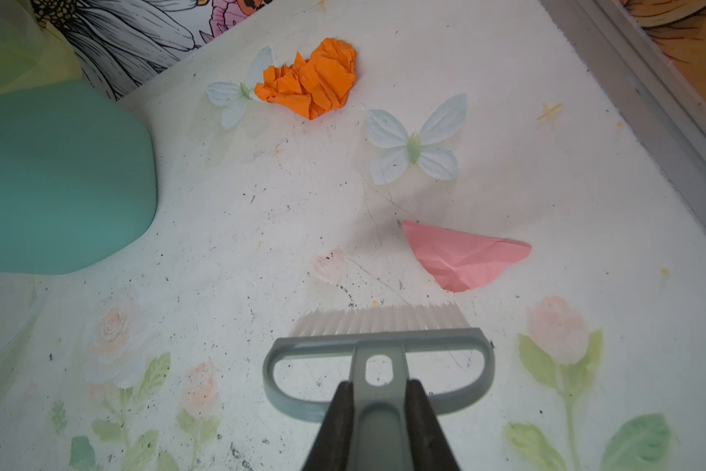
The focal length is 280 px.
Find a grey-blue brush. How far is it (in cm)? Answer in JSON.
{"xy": [380, 432], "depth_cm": 7.0}
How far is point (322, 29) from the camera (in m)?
0.343
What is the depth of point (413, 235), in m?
0.251
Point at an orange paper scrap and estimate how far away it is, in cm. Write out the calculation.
Pixel: (309, 86)
Edges: (273, 102), (354, 62)
Apparent size = √((354 - 273)² + (102 - 62)²) = 90 px
Physical size ≈ 9.8 cm
Depth = focal length · physical size / apparent size = 280 · 9.8 / 90 = 30.5 cm
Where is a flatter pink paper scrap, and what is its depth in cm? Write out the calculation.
Pixel: (465, 259)
Edges: (456, 292), (467, 233)
Apparent size = √((467 - 456)² + (292 - 233)²) = 60 px
Physical size ≈ 5.0 cm
Depth = focal length · physical size / apparent size = 280 · 5.0 / 60 = 23.3 cm
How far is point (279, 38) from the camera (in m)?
0.359
